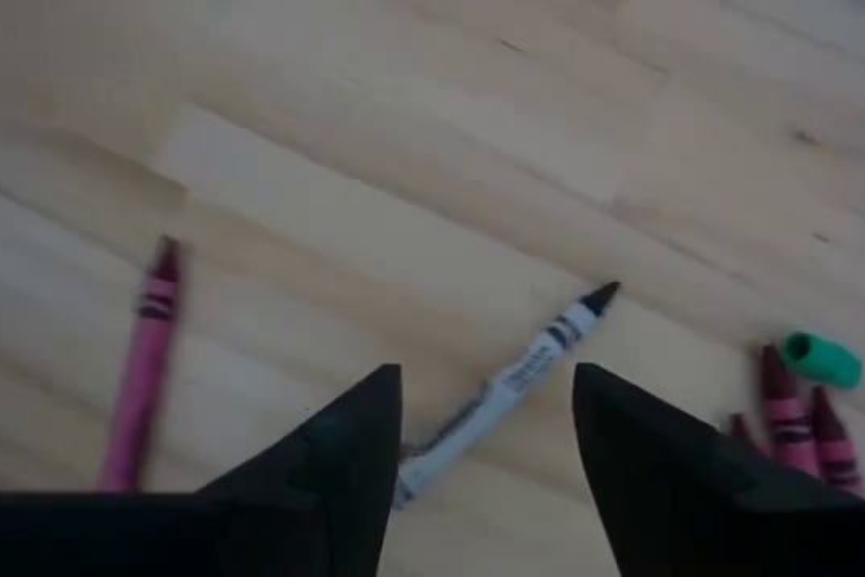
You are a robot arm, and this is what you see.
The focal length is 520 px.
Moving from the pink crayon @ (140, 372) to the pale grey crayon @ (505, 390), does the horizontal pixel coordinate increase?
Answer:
yes
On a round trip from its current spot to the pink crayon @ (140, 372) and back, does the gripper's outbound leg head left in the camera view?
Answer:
yes
